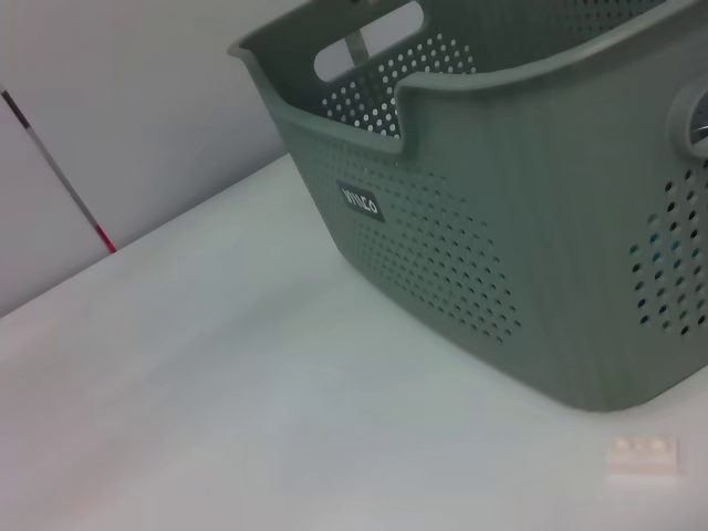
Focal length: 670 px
> Which object, the point at (406,169) or the point at (56,336), has more distance to the camera?
The point at (56,336)
> Could you estimate how far the point at (326,328) is from the camera, in inches?
20.1 in
> How far off is the point at (326,328) from the point at (587,468), in inches?
9.2 in
